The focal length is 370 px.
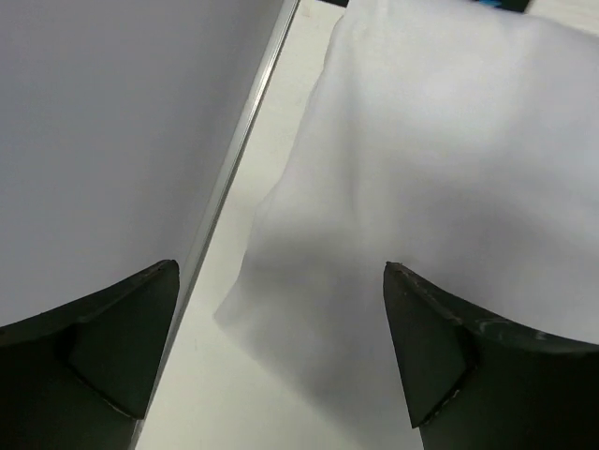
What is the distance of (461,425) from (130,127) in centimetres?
21.0

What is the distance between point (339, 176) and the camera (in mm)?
202

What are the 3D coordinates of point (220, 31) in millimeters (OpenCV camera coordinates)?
(-45, -122, 226)

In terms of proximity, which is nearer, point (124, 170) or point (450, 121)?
point (450, 121)

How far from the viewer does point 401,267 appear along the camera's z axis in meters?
0.133

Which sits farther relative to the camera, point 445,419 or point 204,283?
point 204,283

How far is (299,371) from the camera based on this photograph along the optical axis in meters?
0.224

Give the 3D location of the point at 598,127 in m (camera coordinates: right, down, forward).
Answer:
(0.124, -0.041, 0.147)

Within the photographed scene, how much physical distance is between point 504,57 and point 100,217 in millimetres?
232

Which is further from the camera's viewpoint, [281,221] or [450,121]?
[281,221]

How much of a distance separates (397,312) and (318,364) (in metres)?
0.104

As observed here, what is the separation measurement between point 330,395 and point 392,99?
168 millimetres

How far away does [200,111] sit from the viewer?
244mm

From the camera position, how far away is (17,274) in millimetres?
199

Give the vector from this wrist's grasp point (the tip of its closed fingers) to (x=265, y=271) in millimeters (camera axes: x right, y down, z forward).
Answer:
(-12, 10, 80)

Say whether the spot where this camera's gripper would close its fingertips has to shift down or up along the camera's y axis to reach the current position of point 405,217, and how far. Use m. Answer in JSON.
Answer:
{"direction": "up", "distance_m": 0.023}

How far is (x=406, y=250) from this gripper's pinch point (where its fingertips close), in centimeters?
7.4

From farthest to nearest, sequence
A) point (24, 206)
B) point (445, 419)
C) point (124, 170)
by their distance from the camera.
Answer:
point (124, 170) > point (24, 206) > point (445, 419)

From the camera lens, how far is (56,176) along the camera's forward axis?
18.9 cm

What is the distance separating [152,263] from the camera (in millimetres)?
280

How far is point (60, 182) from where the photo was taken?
0.193 meters

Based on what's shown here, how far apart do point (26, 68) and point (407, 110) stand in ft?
0.570

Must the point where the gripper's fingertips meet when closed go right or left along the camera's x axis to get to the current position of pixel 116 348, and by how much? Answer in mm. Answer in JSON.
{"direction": "left", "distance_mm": 43}

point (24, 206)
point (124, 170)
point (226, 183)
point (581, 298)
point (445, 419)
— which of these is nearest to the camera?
point (445, 419)

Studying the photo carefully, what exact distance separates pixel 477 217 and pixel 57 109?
0.206m

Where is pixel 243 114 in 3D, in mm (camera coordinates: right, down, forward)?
(-31, -72, 233)

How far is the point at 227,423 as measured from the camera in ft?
0.839
